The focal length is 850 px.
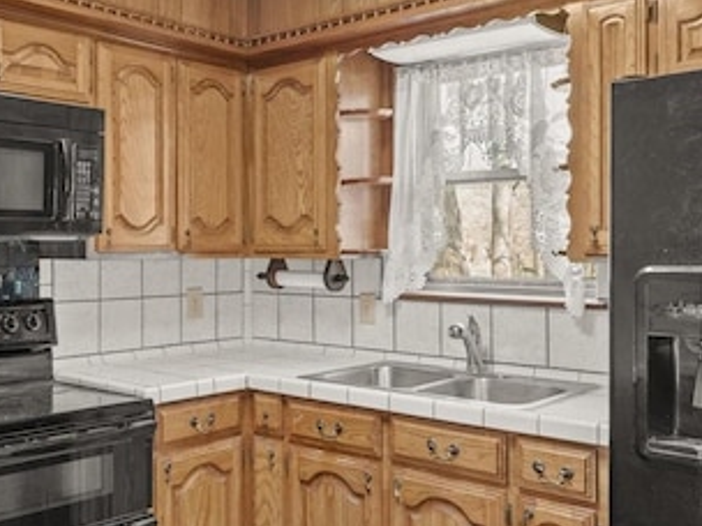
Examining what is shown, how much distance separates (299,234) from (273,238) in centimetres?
12

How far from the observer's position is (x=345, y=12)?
297 centimetres

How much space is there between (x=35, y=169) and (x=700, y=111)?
1739 millimetres

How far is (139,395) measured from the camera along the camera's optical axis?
2.45 metres

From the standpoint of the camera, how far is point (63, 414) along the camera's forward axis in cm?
220

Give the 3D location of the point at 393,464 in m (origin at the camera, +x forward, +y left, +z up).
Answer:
(2.49, -0.12, -0.59)

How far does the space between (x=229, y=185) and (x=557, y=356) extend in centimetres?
132

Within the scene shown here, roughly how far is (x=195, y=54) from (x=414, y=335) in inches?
51.3

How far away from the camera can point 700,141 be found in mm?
1813

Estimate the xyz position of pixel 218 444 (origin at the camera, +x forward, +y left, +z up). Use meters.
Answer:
(2.73, 0.44, -0.59)

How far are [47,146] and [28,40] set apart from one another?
37cm

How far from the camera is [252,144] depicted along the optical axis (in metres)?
3.23

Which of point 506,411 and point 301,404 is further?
point 301,404

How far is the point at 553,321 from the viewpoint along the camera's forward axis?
278 centimetres

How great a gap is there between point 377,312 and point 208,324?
725 mm

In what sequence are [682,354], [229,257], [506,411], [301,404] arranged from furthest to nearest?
[229,257]
[301,404]
[506,411]
[682,354]

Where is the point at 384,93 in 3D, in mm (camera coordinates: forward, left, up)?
(3138, -116, 622)

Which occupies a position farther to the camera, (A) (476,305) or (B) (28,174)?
(A) (476,305)

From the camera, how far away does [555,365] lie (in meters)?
2.77

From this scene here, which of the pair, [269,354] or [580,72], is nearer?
[580,72]

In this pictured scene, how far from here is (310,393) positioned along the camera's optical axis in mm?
2642

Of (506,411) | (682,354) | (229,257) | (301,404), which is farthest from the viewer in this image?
(229,257)

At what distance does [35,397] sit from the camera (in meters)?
2.40
